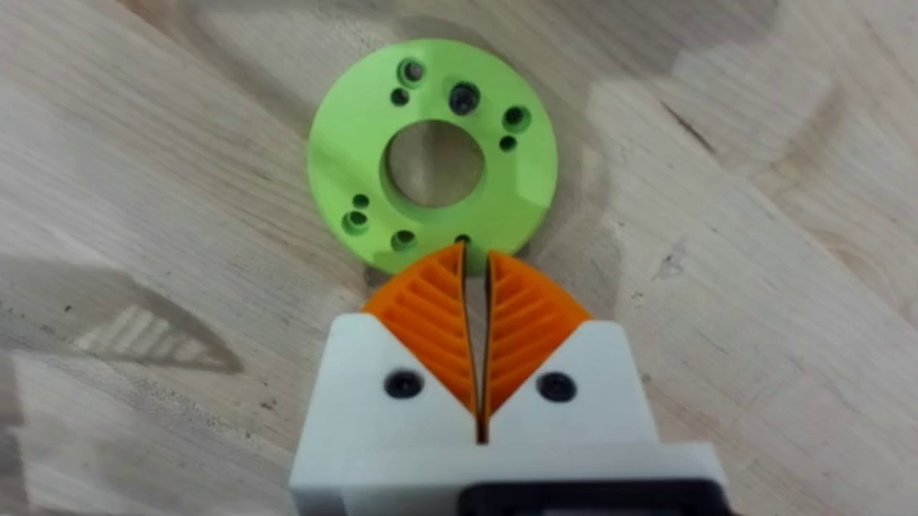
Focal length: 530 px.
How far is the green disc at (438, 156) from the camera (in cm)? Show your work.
Actual size ≈ 8.6 cm
Edge pixels: (309, 156), (555, 156)
Apparent size = 555 - 309 = 246 px
Depth = focal length · actual size / apparent size = 530 · 8.6 / 246 = 18.5 cm
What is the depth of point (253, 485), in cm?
26.2
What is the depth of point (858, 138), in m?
0.207
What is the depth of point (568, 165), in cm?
20.7
